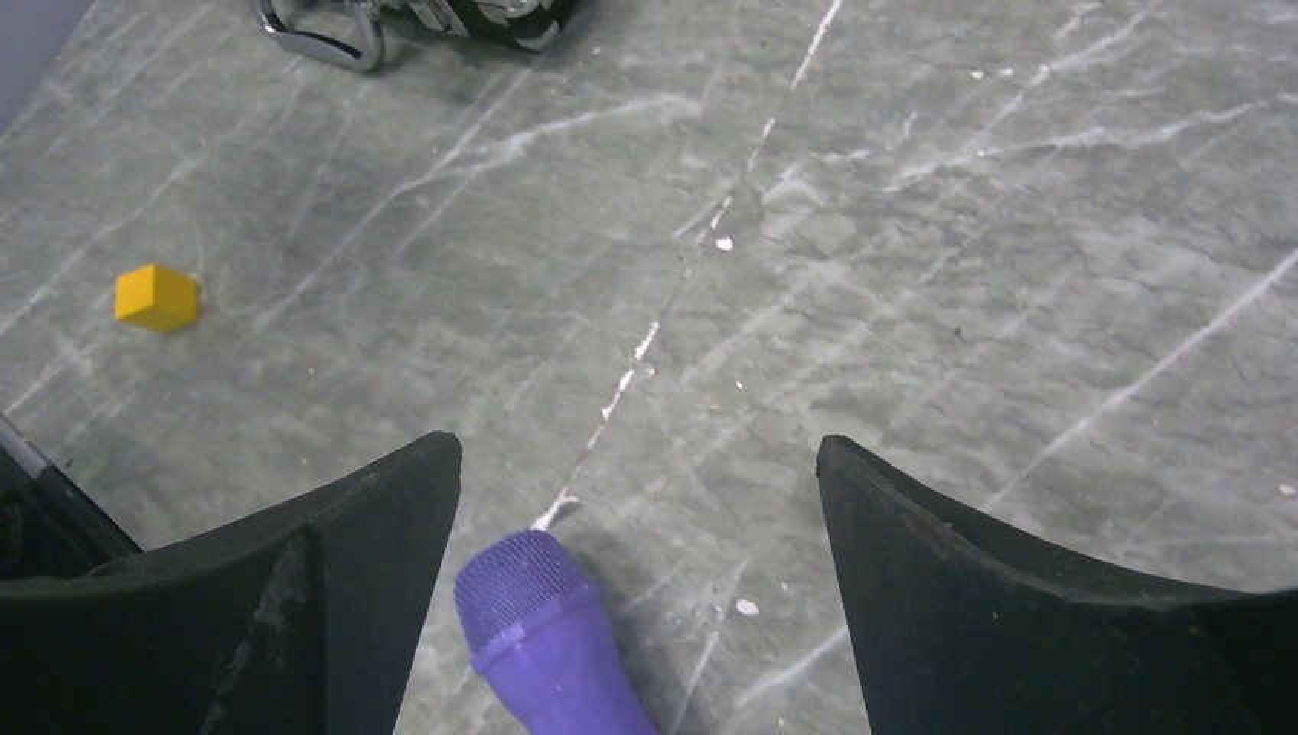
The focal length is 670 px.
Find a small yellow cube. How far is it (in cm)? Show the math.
Pixel: (156, 296)
Edges: (150, 329), (164, 266)
Apparent span = √((164 − 150)² + (329 − 266)²) = 65 px
Actual span ≈ 3.4 cm
Distance = focal length × actual span ÷ apparent span = 670 × 3.4 ÷ 65 = 35.0 cm
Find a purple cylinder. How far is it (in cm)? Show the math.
Pixel: (542, 627)
Edges: (482, 674), (610, 624)
Apparent span = √((610 − 482)² + (674 − 624)²) = 137 px
Actual span ≈ 4.4 cm
Distance = focal length × actual span ÷ apparent span = 670 × 4.4 ÷ 137 = 21.5 cm
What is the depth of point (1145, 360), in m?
0.222
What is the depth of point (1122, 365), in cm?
22.3
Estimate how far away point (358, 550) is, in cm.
10.0
